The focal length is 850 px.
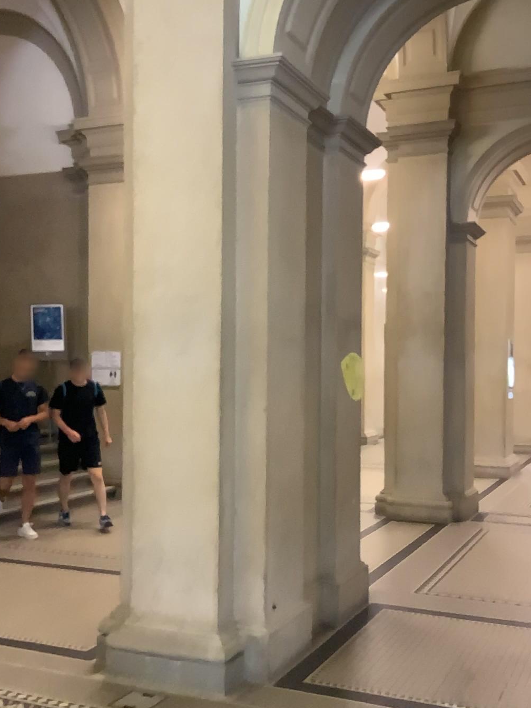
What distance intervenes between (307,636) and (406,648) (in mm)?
561

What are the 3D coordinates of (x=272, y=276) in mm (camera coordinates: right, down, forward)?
(37, -429, 4705)

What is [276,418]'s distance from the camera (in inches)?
185

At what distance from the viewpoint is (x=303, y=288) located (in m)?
4.82

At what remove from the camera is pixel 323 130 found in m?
4.88

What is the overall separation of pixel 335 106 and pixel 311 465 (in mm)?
2065

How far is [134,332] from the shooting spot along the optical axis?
15.1 feet

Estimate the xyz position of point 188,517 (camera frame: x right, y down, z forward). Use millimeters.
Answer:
(-392, 840, 4353)

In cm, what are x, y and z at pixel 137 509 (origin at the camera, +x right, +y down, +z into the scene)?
(-68, 82, 450)

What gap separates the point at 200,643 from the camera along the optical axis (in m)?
4.31

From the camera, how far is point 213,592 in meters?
4.36

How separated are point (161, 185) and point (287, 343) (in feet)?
3.61

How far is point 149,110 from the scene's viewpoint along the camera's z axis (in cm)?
451

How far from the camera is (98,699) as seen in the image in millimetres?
4044

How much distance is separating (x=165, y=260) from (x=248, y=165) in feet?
2.24

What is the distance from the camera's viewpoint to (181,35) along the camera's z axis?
4.42 m
